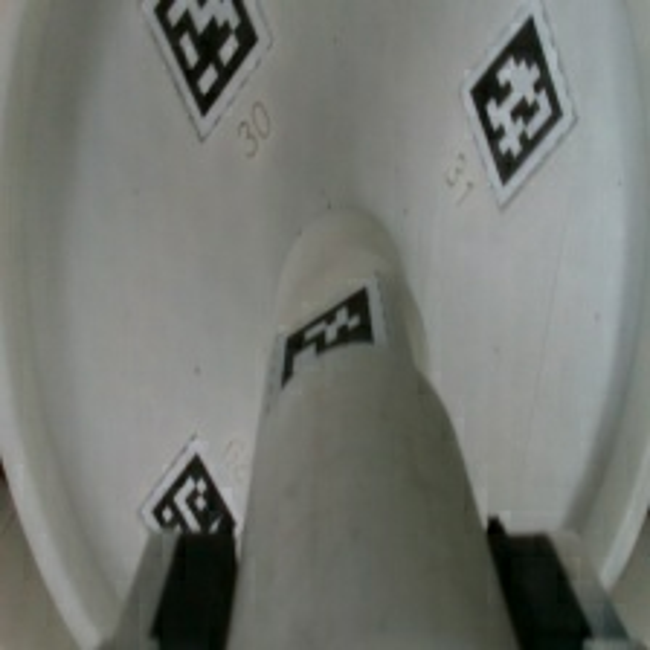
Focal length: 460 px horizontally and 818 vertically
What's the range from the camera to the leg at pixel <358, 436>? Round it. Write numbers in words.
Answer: Seven centimetres
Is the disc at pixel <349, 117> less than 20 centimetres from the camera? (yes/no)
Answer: Yes
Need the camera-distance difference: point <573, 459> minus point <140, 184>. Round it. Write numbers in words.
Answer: Two centimetres
